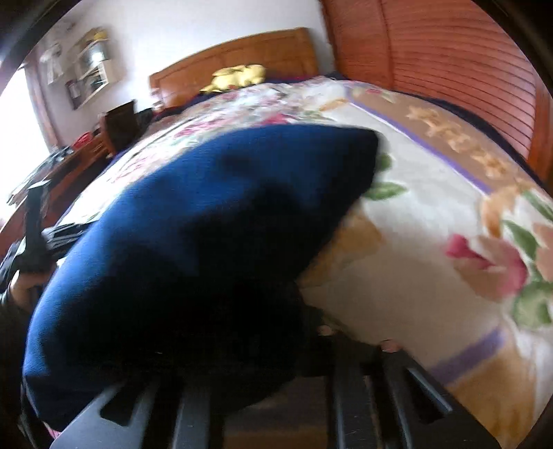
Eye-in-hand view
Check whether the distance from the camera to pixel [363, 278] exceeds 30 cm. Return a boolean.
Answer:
false
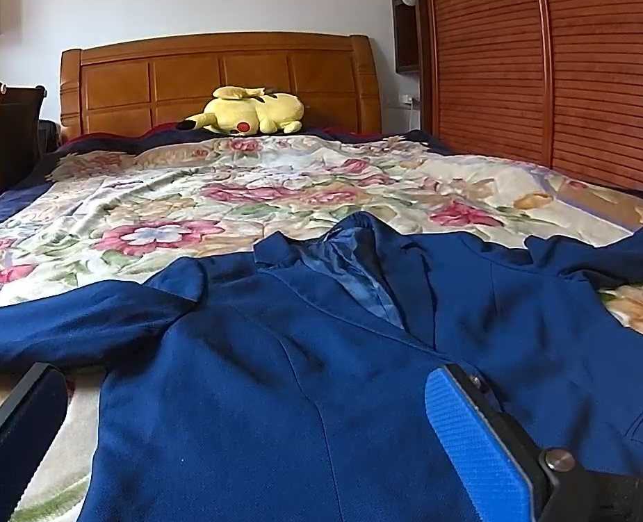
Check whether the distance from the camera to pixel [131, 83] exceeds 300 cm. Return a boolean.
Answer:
false
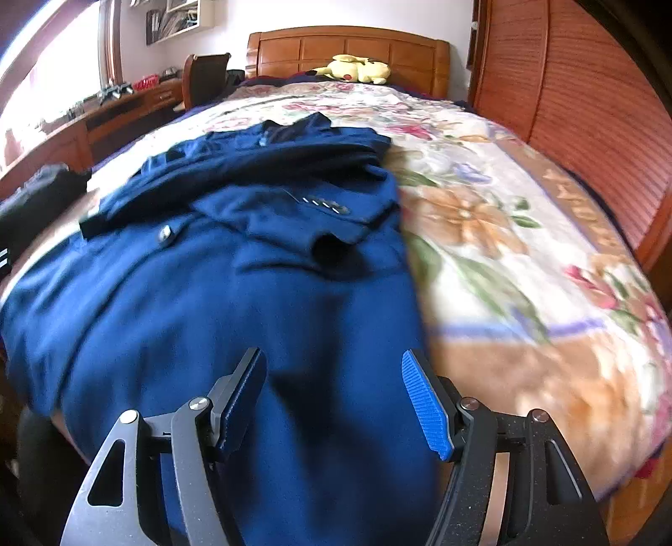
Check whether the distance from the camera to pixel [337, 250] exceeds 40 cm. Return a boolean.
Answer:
false
